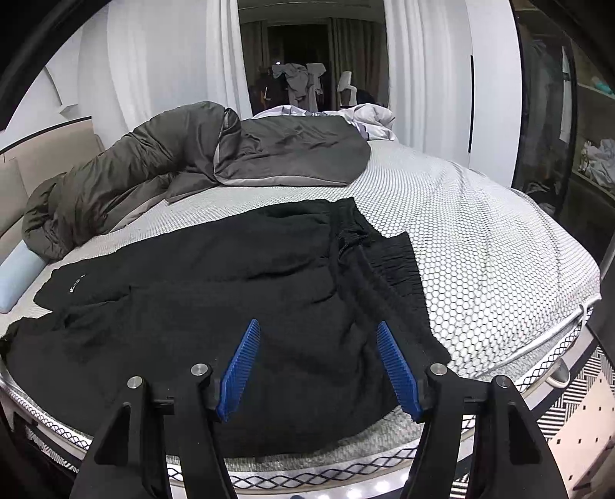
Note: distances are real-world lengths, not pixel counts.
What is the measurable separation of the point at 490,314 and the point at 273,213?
399 mm

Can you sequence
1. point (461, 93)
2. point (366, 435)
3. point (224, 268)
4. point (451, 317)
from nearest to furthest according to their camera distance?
point (366, 435) < point (451, 317) < point (224, 268) < point (461, 93)

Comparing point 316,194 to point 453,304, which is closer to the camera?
point 453,304

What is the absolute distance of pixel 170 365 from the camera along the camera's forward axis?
0.197 m

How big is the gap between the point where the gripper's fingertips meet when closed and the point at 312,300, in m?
0.128

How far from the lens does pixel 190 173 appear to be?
29.08 inches

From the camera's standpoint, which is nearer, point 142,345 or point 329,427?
point 329,427

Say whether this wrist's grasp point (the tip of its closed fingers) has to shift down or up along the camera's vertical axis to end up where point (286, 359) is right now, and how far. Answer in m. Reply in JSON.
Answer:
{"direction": "down", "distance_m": 0.051}

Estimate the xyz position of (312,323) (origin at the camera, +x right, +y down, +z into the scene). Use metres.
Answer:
(-0.001, 0.061, 0.229)

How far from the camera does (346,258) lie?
30.2 centimetres

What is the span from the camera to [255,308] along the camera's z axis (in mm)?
251

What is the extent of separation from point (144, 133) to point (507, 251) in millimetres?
1143

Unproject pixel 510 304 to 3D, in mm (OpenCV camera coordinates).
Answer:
(227, 49, 197)

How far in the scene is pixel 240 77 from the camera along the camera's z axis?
1280 mm

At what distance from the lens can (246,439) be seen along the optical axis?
0.139 metres

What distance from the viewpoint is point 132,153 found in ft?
2.025

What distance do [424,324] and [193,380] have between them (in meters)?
0.202

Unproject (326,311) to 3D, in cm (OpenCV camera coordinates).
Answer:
(1.4, 5.0, 24.0)

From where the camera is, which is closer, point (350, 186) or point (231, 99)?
point (350, 186)

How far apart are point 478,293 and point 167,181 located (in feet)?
3.179

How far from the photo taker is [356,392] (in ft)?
0.561

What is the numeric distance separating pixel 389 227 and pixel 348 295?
175 millimetres

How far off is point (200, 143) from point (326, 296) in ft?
2.583

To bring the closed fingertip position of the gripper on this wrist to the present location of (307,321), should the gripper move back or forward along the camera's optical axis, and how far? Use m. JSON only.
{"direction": "forward", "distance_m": 0.102}

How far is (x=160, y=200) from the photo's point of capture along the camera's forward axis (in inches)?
27.73

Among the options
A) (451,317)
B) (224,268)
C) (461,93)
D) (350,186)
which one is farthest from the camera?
(461,93)

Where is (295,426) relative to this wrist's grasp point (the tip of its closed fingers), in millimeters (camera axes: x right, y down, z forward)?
(-15, 89, 20)
